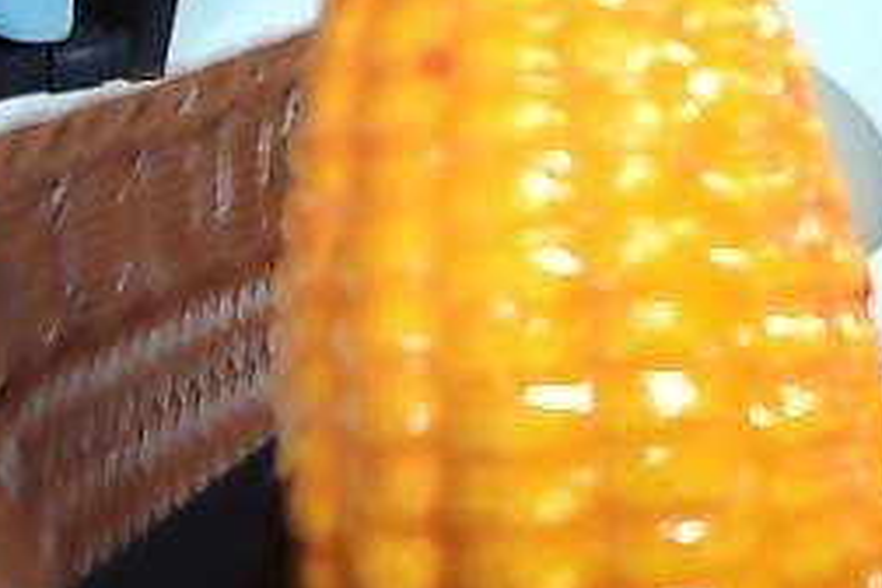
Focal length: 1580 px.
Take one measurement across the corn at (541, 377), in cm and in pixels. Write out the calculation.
Actual size ≈ 3.9 cm
Endpoints: (279, 395), (880, 355)
Apparent size = sqrt((880 - 279)^2 + (395 - 355)^2) = 602 px
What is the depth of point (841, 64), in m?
0.877
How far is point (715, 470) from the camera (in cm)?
9.3
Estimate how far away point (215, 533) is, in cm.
10.7
